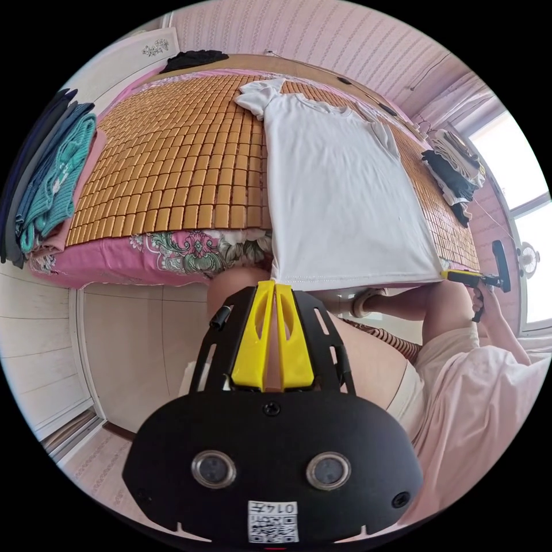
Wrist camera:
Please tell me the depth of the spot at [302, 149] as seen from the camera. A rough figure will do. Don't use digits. thirty-one centimetres
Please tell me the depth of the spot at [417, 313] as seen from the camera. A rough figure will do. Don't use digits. fifty-four centimetres
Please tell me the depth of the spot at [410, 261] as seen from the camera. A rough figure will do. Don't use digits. thirty-five centimetres
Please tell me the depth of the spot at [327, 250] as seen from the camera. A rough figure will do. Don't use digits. twenty-eight centimetres
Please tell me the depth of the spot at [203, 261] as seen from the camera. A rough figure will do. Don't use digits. twenty-six centimetres
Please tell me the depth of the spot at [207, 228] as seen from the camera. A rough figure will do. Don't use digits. twenty-four centimetres
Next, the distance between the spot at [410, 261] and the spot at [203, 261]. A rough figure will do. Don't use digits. forty-nine centimetres
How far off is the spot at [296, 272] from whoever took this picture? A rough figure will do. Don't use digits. twenty-seven centimetres
